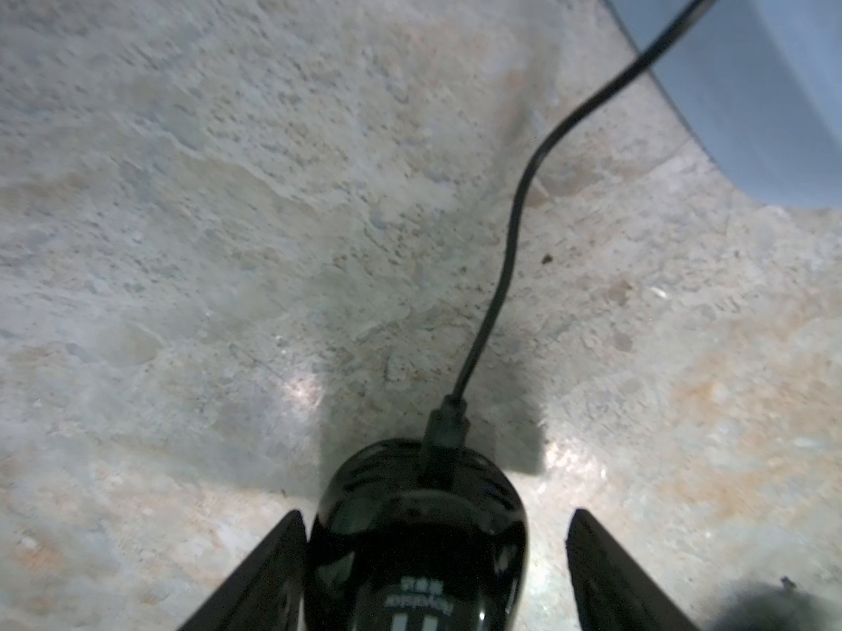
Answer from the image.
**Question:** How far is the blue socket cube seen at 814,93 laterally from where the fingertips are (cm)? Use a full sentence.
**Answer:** Measured sideways from the fingers, the position of the blue socket cube seen at 814,93 is 6.1 cm to the right.

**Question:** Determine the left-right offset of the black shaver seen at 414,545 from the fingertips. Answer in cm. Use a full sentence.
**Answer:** In the left-right direction, the black shaver seen at 414,545 is displaced from the claw by 0.5 cm to the left.

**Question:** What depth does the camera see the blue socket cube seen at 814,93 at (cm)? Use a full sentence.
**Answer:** The blue socket cube seen at 814,93 lies at roughly 5.8 cm from the camera.

